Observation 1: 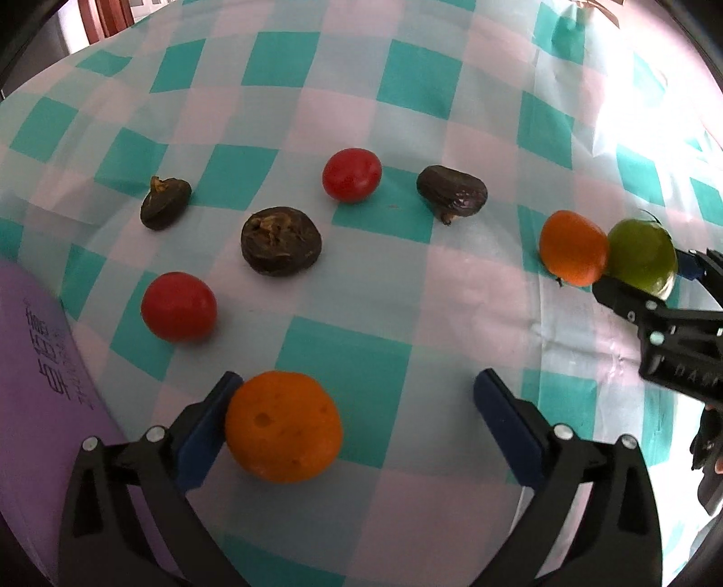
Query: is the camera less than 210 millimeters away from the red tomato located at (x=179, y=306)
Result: Yes.
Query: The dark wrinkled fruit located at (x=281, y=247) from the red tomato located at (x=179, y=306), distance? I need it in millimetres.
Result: 46
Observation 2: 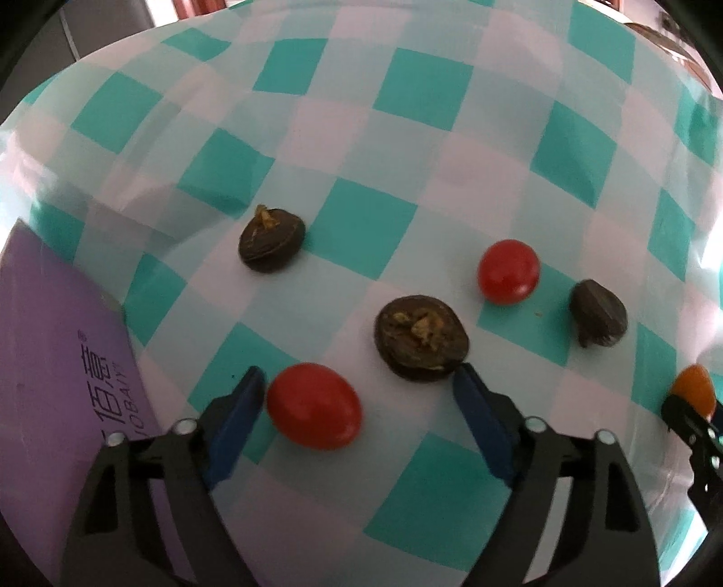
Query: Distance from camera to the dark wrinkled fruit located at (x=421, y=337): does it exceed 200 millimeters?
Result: No.
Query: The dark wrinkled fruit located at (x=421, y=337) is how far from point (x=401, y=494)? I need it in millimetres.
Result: 68
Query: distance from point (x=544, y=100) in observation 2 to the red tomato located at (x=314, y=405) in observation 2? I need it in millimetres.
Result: 207
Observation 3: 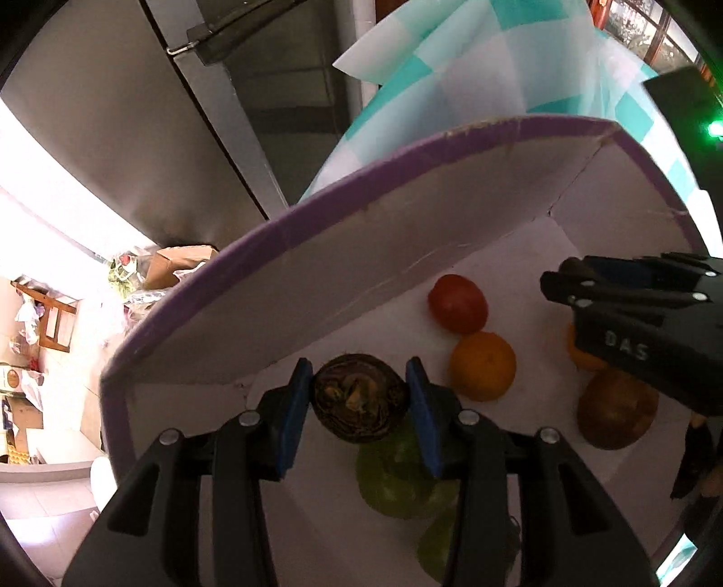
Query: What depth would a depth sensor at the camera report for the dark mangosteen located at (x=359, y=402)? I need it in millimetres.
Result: 103
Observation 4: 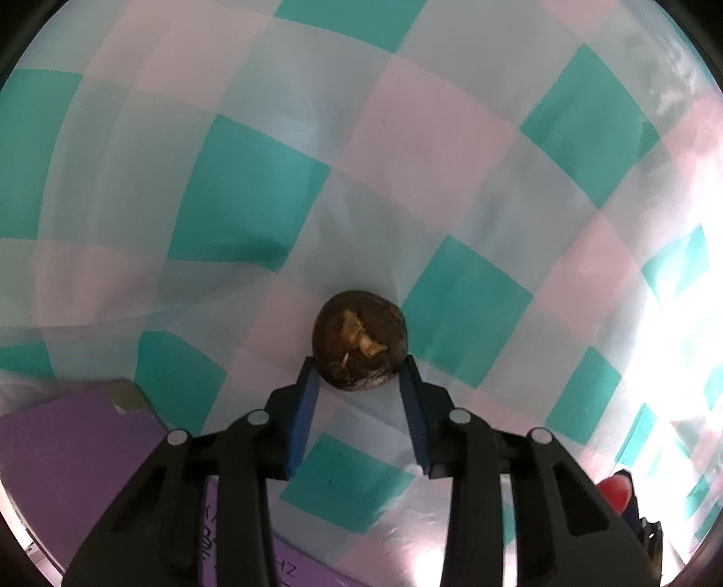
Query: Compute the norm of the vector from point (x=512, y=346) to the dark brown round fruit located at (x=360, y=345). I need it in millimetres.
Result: 77
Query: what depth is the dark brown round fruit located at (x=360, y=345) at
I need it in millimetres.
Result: 103
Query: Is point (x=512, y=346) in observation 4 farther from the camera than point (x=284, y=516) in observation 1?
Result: Yes.
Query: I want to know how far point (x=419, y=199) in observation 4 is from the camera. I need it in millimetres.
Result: 117
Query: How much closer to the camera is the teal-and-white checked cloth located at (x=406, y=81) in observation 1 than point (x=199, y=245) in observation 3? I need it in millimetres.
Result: 622
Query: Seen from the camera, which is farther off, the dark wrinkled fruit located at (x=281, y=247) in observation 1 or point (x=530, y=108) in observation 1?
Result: point (x=530, y=108) in observation 1
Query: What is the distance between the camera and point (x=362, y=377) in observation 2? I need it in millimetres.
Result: 119
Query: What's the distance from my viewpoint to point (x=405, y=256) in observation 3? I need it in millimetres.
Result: 145
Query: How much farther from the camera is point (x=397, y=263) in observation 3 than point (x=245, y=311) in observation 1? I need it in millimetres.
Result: 40
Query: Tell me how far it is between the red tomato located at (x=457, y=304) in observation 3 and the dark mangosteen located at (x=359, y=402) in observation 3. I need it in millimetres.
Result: 86
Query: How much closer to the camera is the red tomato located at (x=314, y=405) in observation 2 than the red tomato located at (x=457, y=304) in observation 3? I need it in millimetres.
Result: 60
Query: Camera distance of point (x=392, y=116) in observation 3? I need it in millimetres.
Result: 108
